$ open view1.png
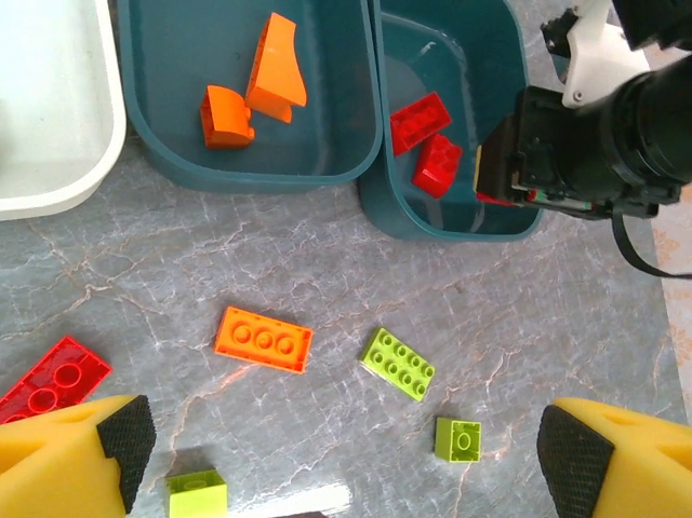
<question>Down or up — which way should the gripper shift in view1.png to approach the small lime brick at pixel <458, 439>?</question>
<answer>down</answer>
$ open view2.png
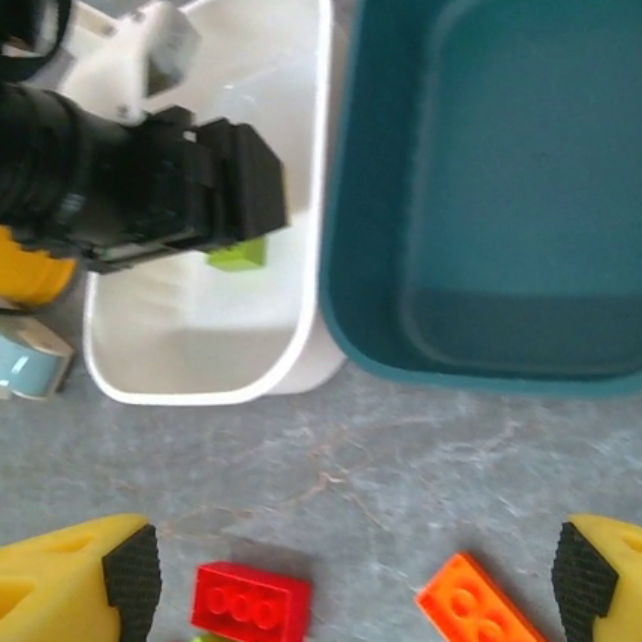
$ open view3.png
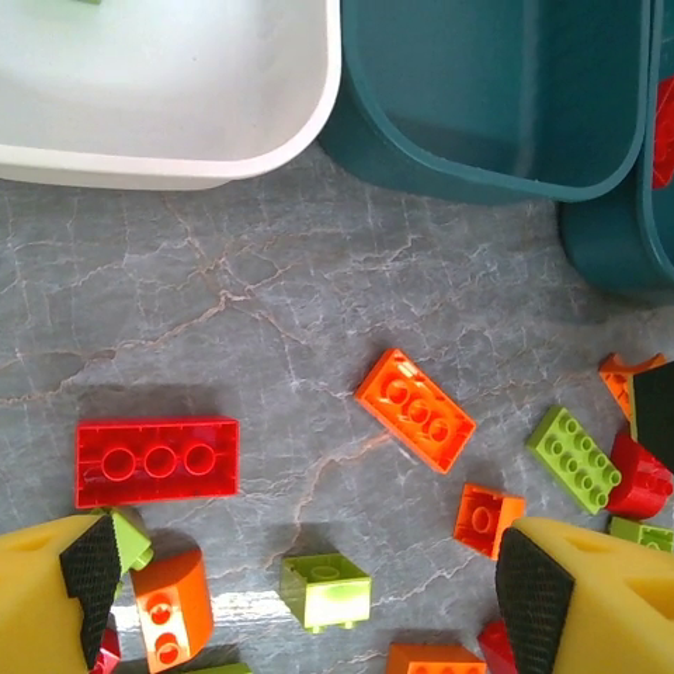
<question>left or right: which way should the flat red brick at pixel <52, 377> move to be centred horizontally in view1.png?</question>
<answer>right</answer>
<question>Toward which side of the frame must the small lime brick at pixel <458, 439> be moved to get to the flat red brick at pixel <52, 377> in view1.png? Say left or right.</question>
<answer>left</answer>
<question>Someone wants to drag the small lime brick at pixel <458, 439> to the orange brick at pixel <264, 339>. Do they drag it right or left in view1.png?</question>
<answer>left</answer>
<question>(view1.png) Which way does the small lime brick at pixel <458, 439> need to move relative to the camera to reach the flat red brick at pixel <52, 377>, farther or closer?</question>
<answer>closer</answer>
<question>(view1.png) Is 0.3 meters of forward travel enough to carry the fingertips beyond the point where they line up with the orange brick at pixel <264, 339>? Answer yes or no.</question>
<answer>yes</answer>
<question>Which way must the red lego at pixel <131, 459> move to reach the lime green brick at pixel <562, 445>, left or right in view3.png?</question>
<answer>right</answer>
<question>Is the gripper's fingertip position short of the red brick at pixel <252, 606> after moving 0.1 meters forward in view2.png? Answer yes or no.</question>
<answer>yes</answer>
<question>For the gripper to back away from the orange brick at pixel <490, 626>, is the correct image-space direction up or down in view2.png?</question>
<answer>up</answer>
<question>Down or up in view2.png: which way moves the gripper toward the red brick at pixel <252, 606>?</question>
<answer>down</answer>
